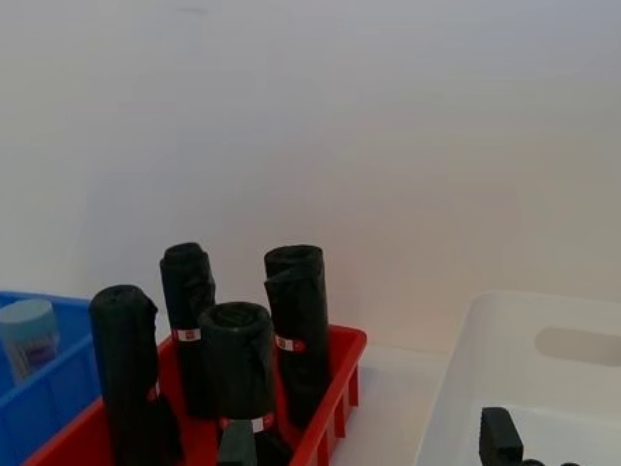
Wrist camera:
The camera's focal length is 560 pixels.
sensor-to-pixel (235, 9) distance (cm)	55.1
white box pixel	(610, 413)
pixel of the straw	straw not found
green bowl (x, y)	not in the image
